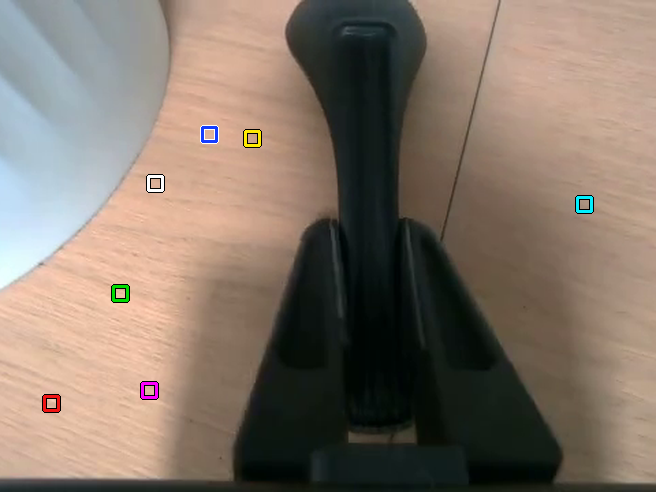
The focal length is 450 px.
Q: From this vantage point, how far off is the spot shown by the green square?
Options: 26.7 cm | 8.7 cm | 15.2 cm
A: 15.2 cm
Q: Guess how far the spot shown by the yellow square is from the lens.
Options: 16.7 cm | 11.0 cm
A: 16.7 cm
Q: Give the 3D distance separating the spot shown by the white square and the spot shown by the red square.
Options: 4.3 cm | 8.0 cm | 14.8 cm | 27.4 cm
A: 8.0 cm
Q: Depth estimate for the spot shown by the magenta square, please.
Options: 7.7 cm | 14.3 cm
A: 14.3 cm
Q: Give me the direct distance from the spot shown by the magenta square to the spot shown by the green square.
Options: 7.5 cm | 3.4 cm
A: 3.4 cm
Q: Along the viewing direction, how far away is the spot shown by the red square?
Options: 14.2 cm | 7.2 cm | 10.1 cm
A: 14.2 cm
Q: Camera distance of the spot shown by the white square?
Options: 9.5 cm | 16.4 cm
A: 16.4 cm
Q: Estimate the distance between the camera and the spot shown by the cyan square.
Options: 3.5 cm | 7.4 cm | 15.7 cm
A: 15.7 cm
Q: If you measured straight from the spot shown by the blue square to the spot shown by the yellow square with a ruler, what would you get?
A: 1.6 cm
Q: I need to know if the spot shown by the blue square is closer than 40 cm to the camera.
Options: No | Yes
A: Yes
